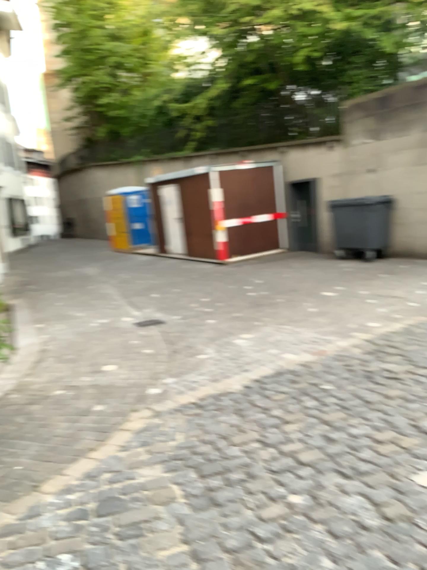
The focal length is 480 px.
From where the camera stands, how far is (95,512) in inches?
98.7

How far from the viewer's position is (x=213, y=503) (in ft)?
8.26

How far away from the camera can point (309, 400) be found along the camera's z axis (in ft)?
12.1

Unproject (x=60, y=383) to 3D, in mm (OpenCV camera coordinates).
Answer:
(-1444, 931, 4496)

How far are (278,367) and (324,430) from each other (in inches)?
53.8

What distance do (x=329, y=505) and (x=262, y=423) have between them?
1.05 meters

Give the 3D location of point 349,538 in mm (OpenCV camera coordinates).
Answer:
(603, 1141, 2148)

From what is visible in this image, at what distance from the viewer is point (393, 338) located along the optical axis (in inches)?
196

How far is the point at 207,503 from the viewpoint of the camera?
2.52m

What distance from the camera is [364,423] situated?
3.22 m

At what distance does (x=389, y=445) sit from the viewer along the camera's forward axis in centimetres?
290

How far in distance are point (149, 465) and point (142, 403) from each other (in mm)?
1017

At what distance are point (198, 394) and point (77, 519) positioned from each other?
1716 mm

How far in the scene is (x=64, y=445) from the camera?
129 inches

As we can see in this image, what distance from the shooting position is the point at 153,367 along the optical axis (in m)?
4.79

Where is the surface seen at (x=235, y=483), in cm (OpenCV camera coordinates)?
(12, 111, 268)
